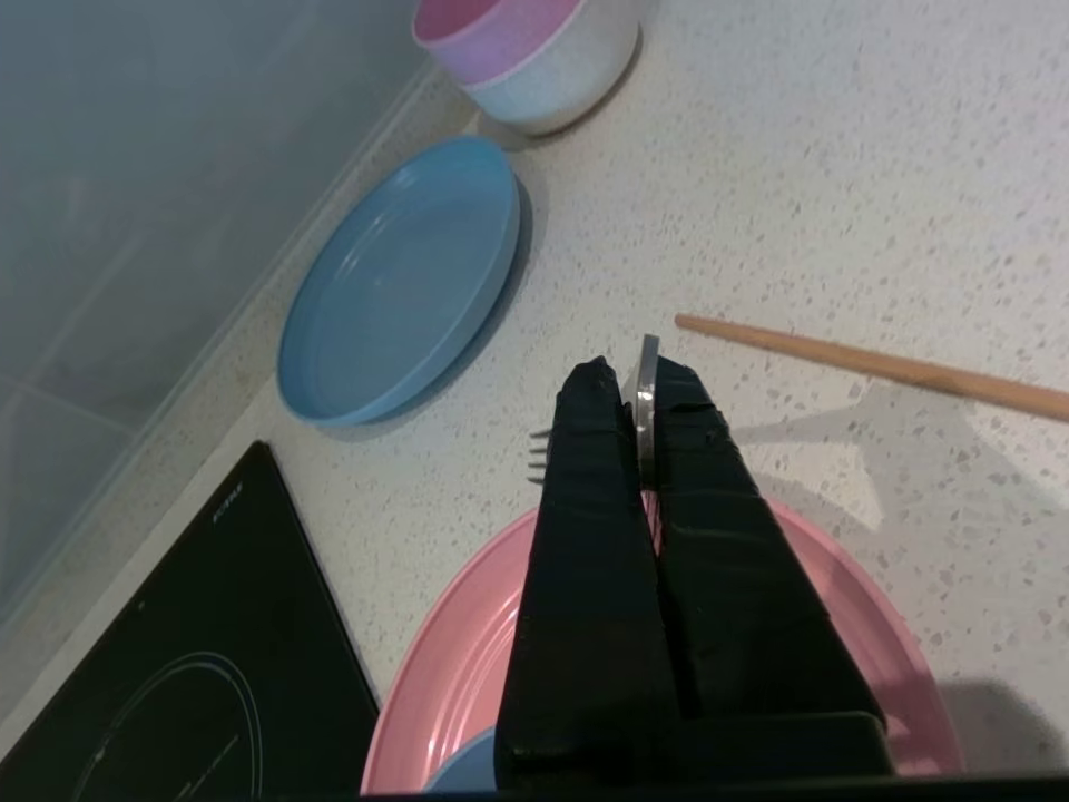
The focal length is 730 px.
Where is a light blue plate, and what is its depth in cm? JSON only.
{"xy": [406, 276], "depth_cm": 49.4}
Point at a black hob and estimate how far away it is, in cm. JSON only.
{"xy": [213, 705], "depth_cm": 39.8}
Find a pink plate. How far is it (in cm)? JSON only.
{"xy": [445, 694], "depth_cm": 28.5}
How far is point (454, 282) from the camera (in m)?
0.45
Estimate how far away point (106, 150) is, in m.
0.49
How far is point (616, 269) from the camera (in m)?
0.37
